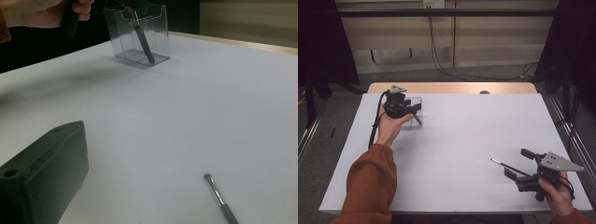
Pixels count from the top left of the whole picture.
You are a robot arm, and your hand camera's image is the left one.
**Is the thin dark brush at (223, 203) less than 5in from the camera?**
nope

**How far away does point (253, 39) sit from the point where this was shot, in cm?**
Somewhere near 147.5cm.

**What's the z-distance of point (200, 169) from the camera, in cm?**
Depth: 20.6cm.

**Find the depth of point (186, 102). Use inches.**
It's 12.2in away.

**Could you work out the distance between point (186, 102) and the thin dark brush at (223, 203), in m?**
It comes to 0.164m.

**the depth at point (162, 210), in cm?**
The depth is 17.8cm.

